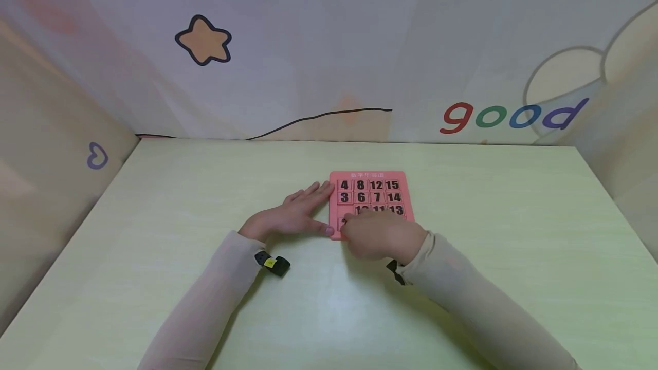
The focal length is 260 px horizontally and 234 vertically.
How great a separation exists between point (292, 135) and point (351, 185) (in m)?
0.21

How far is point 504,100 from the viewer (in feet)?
1.70

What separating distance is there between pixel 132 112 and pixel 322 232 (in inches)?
22.33

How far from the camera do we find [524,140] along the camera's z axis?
586 mm

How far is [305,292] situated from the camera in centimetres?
41.6

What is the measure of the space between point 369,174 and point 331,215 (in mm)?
130

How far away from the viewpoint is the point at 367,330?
14.87 inches

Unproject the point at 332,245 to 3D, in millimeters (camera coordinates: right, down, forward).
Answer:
(12, 116, 461)

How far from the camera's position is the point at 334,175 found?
544 mm

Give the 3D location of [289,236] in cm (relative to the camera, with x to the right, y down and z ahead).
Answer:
(-6.3, 10.0, 46.2)

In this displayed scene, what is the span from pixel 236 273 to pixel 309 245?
0.452 feet

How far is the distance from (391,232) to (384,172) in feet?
0.82

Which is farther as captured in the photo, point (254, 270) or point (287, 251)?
point (287, 251)

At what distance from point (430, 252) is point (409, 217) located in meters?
0.19

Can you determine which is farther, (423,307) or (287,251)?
(287,251)

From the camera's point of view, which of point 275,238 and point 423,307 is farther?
point 275,238

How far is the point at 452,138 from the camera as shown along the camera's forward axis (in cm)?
58.9

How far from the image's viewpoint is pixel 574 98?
1.633 feet

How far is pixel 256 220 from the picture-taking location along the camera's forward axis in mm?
409

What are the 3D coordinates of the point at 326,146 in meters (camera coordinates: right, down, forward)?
(0.004, -0.104, 0.619)

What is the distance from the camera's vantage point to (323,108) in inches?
22.44
